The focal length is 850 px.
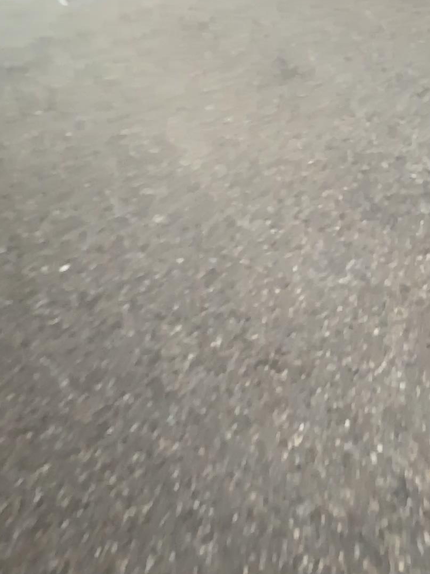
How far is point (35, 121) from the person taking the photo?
4.80 m

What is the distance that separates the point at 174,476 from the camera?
2002mm

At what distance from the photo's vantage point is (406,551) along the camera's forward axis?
1.64 meters

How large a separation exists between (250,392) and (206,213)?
1.14 meters

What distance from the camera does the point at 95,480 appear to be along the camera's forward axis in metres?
2.07

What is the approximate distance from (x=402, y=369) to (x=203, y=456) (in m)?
0.54

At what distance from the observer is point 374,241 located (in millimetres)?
2687

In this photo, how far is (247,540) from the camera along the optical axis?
1773 mm

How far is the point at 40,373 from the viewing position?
8.39ft

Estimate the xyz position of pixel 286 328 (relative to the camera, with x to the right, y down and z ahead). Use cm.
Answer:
(20, 12, 240)

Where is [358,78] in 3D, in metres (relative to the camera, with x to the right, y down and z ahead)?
(0.69, -1.00, 4.09)

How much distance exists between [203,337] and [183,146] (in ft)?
5.25

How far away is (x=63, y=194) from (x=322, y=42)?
6.09 feet

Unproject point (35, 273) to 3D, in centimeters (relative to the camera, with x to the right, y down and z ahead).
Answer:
(-66, -5, 316)

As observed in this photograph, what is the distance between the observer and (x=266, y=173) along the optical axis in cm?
336

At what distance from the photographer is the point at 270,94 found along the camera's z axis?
419 centimetres
